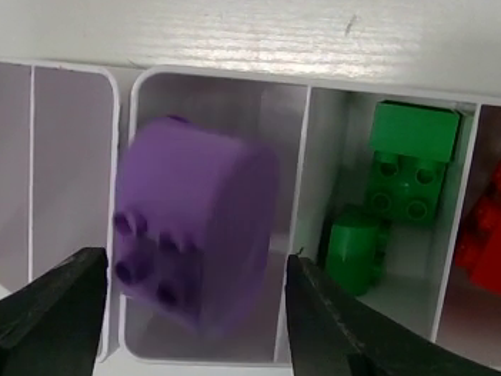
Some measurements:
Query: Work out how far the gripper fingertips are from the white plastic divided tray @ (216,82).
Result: 2.3 in
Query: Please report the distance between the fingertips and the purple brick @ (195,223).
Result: 0.7 in
